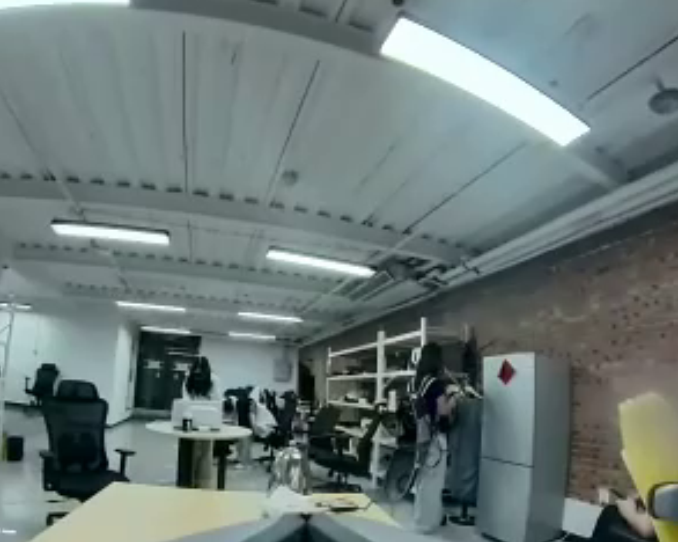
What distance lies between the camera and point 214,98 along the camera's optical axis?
2.098m

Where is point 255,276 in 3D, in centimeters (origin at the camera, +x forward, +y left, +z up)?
(490.4, 118.0, -6.1)

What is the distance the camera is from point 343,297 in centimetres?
526.3

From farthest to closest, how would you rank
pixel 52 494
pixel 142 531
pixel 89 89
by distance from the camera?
pixel 52 494, pixel 89 89, pixel 142 531

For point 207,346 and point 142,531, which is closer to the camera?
point 142,531

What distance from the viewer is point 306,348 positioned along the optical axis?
571.1 cm

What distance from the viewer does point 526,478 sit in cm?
213.0

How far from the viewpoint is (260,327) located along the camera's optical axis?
5341 mm

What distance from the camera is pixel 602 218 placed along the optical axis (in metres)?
2.520

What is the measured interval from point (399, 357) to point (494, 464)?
222.0cm

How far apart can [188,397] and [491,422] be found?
285.3cm

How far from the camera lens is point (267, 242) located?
4.122 m

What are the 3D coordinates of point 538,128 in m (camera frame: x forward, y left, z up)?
(1.706, -1.019, 0.760)

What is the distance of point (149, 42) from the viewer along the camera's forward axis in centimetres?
164.1

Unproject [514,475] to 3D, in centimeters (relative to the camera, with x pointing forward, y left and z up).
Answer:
(221.3, -137.6, -146.8)

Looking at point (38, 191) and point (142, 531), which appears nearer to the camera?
point (142, 531)

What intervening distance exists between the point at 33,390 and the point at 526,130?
22.361 feet

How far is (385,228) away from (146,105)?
2508 millimetres

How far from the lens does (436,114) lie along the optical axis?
2.247 m

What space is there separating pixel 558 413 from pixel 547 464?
1.357 feet

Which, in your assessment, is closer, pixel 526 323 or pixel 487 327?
pixel 526 323

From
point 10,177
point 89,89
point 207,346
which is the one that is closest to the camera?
point 89,89

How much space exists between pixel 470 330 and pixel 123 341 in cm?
492.6
